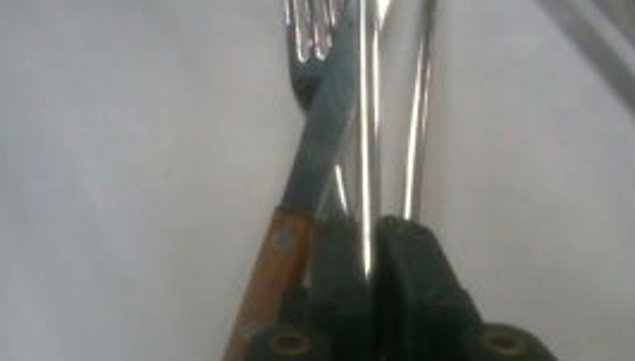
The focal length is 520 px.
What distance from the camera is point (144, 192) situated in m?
0.18

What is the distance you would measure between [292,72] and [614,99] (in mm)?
99

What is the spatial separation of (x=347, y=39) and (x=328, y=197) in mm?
51

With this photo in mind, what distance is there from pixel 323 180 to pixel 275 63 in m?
0.05

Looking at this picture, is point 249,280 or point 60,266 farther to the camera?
point 60,266

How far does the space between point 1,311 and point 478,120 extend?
0.561 feet

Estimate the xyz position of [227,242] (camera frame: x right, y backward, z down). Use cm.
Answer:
(-2.9, -16.6, 2.0)

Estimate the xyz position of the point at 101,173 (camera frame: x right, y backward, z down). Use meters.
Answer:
(-0.075, -0.181, -0.002)

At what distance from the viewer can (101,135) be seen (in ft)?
0.61

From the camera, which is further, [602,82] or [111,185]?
[111,185]

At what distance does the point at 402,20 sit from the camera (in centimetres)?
17.4

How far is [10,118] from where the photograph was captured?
0.20 metres

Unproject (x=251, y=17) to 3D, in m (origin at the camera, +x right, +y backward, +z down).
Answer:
(-0.023, -0.186, -0.056)

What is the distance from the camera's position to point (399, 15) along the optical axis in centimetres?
17.5

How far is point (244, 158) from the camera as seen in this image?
0.17 m

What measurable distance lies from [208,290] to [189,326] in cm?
1.3

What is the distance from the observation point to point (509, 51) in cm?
16.5

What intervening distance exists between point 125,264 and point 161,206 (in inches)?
0.88

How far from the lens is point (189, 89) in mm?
183

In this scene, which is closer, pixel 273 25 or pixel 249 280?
pixel 249 280

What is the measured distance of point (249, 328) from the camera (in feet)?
0.47
